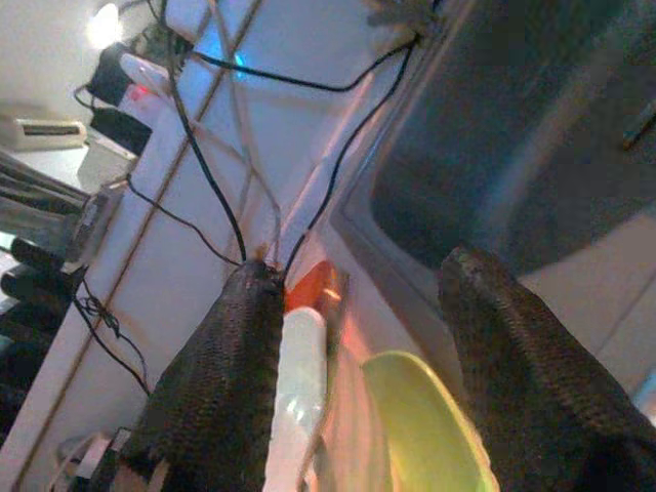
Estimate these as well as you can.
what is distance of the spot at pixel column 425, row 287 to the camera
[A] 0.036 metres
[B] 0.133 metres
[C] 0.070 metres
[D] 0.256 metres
[D]
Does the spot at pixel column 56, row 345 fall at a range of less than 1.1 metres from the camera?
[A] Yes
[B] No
[A]
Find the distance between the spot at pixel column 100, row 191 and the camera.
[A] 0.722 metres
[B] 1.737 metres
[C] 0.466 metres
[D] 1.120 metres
[C]
